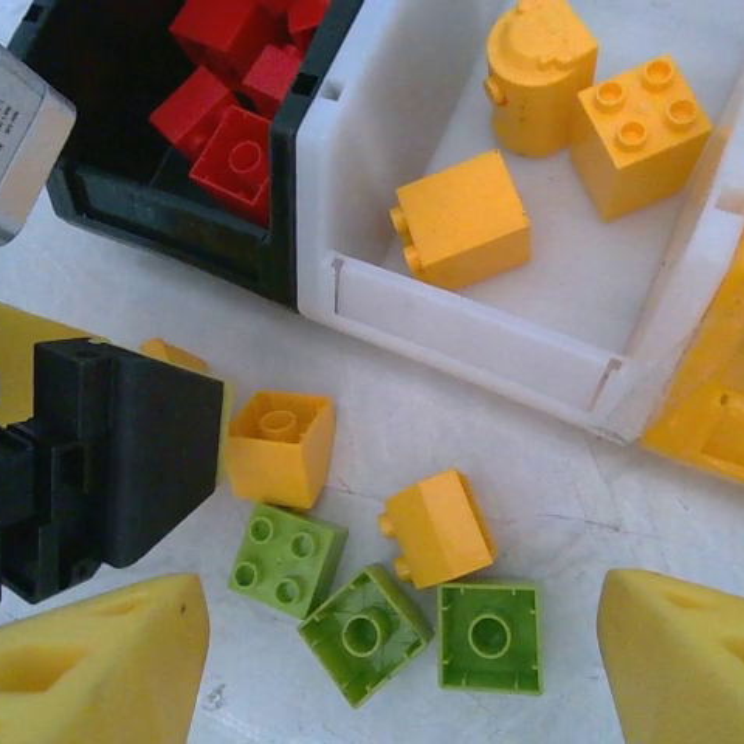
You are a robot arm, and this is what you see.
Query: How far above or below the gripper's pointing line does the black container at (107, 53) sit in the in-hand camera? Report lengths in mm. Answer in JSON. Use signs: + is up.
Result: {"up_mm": 81}
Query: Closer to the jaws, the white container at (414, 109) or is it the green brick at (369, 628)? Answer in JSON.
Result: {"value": "green brick"}
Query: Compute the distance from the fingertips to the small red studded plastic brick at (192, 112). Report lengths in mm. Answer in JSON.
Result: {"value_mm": 221}
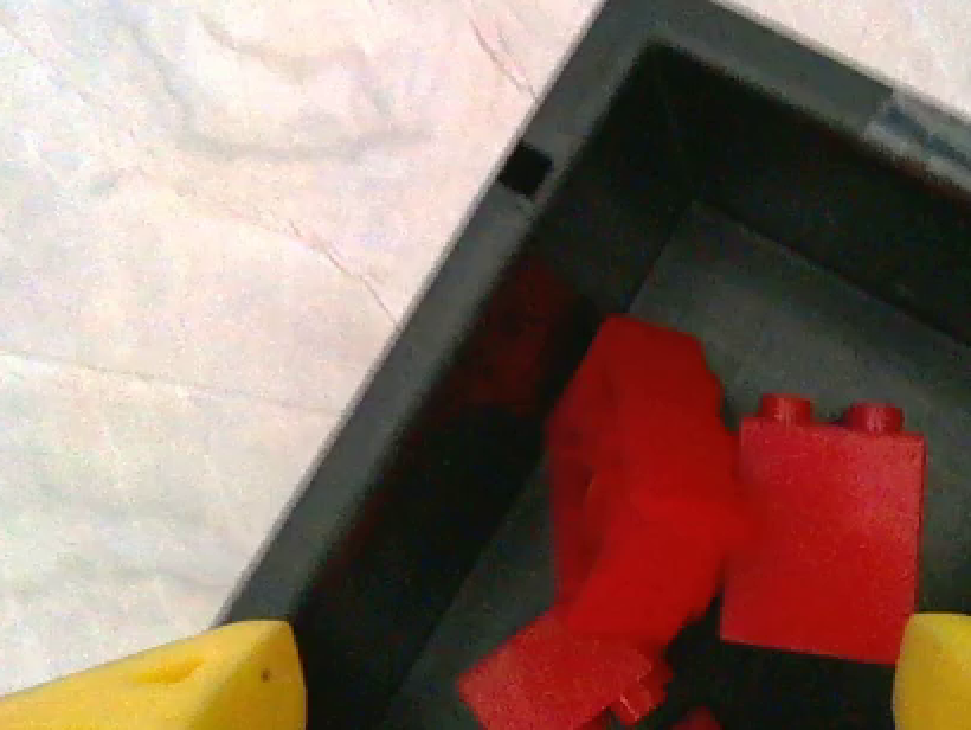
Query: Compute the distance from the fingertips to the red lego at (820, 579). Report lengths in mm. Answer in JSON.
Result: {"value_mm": 76}
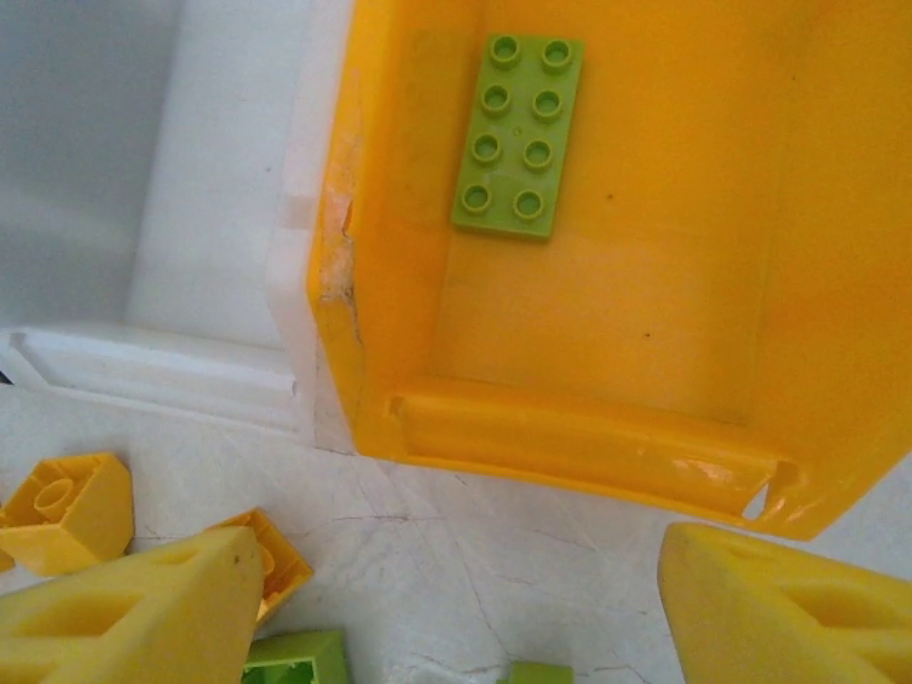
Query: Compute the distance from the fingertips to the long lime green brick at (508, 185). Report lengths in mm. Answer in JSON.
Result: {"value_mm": 117}
